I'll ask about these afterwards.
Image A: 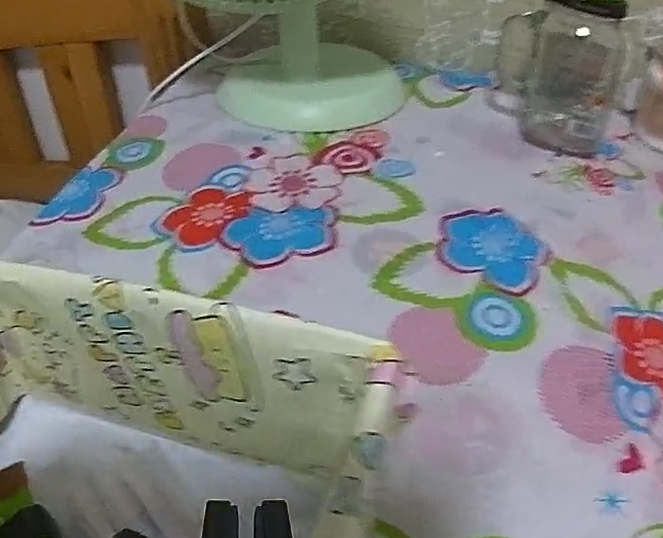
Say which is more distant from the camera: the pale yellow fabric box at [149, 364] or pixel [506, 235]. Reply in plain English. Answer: Pixel [506, 235] lies farther out.
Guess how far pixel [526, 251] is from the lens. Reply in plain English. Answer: The depth is 37.8 cm.
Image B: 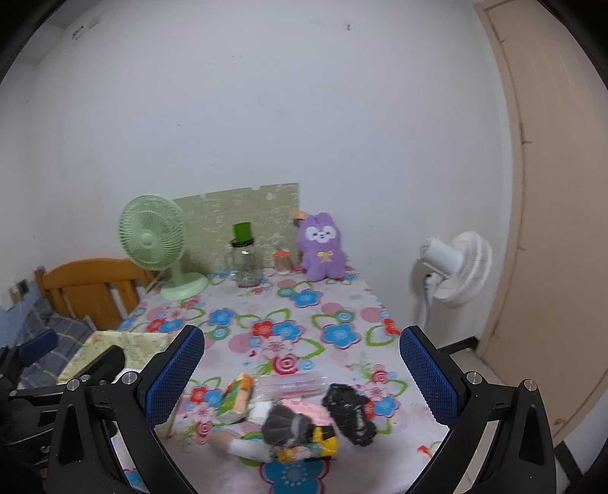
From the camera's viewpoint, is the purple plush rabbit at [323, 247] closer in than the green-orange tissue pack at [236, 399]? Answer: no
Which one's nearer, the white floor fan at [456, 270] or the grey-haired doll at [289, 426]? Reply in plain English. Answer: The grey-haired doll sits closer.
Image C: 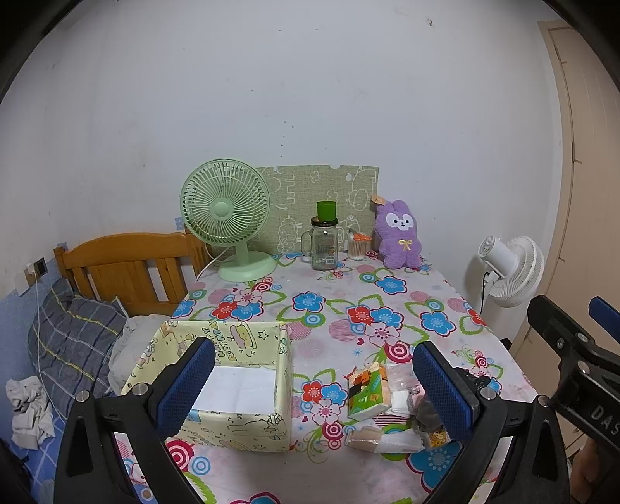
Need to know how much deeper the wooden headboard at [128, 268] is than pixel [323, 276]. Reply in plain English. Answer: 10.3 cm.
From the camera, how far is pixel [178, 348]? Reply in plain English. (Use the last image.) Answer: Roughly 32.4 cm from the viewpoint.
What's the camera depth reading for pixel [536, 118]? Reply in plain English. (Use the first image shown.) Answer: 47.4 cm.
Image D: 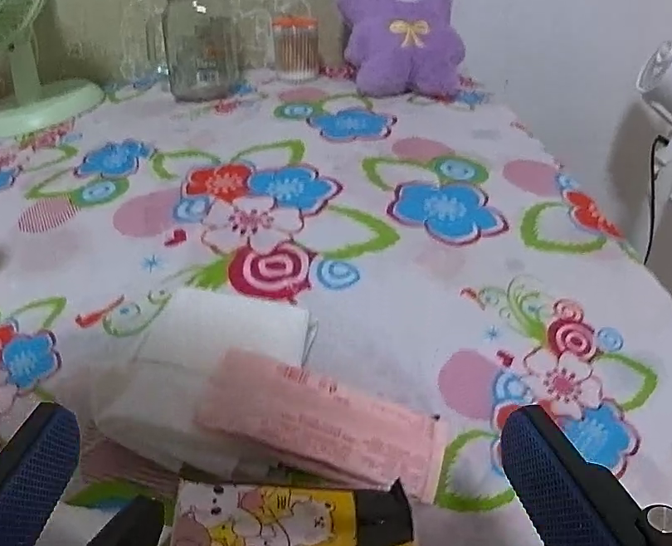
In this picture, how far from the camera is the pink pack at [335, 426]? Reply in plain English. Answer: Maybe 18.0 cm.
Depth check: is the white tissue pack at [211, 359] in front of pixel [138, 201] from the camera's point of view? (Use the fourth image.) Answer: yes
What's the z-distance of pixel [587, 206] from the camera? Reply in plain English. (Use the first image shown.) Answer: It's about 42.4 cm away.
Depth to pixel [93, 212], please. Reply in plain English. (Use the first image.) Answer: It's roughly 40.9 cm from the lens.
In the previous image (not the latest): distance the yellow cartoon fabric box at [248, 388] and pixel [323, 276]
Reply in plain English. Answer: They're about 38.1 cm apart.
